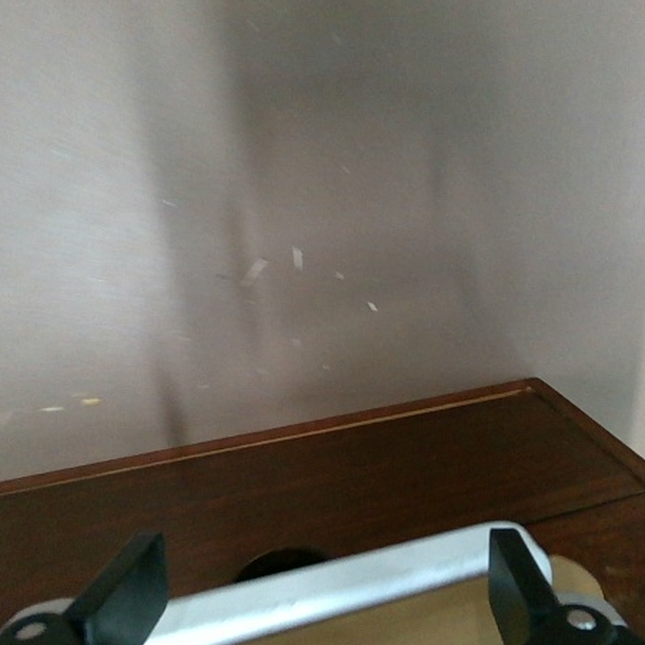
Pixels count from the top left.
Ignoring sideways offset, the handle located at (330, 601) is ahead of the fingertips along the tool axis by 0.7 inches.
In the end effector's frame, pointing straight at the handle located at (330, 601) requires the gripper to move down.
